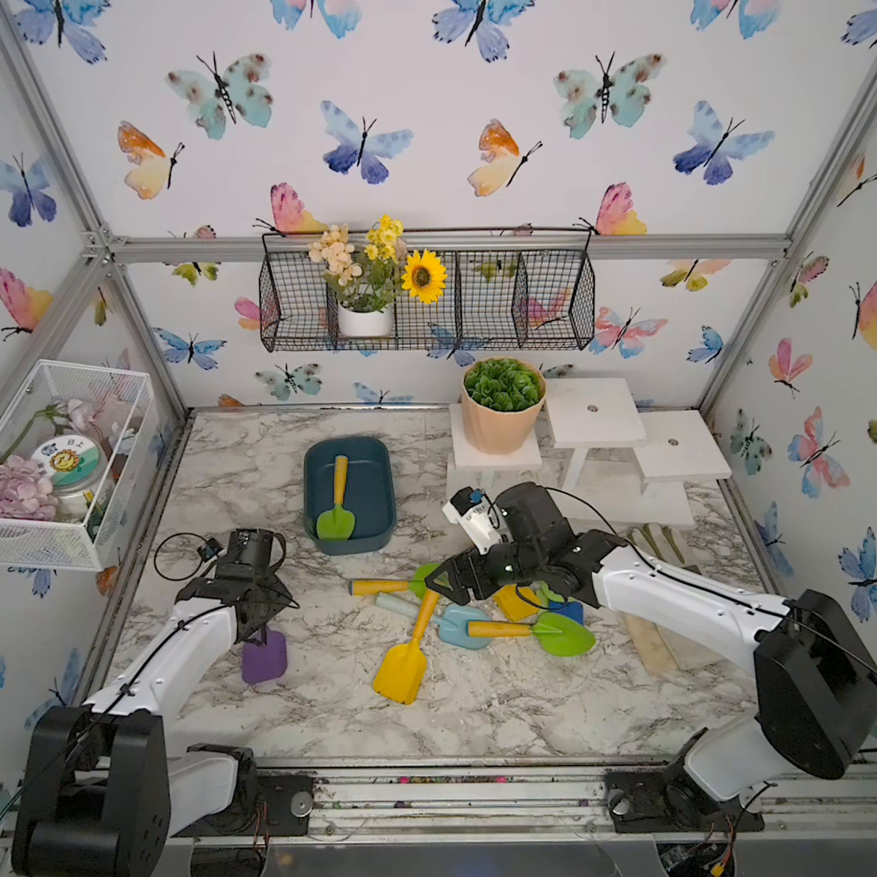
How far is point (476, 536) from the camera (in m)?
0.761
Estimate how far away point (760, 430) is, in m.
1.092
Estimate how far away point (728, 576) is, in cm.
97.8
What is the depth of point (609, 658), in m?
0.888
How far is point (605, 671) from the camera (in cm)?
87.4
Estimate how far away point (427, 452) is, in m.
1.161
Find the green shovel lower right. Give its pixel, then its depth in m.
(560, 633), 0.889 m
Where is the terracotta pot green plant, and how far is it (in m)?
(502, 397), 0.856 m
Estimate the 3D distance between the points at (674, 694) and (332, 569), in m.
0.590
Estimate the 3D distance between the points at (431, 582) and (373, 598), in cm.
16.9
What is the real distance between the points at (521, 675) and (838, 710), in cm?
48.3
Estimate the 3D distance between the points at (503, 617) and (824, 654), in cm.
49.1
